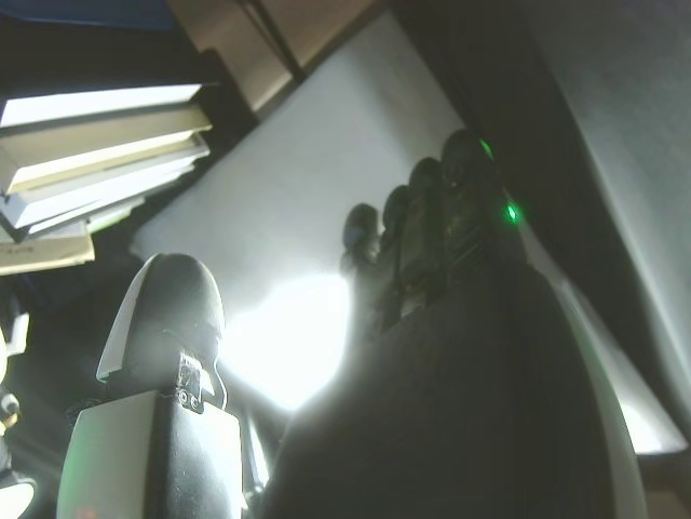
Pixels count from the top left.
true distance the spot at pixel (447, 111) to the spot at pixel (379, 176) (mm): 116
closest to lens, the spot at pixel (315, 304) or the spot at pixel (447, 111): spot at pixel (447, 111)
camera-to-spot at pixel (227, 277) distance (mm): 549
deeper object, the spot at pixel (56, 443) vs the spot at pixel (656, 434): spot at pixel (56, 443)
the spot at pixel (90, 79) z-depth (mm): 198
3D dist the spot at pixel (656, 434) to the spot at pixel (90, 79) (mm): 822
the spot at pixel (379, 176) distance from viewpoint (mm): 382
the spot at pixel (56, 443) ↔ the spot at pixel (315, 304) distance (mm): 659
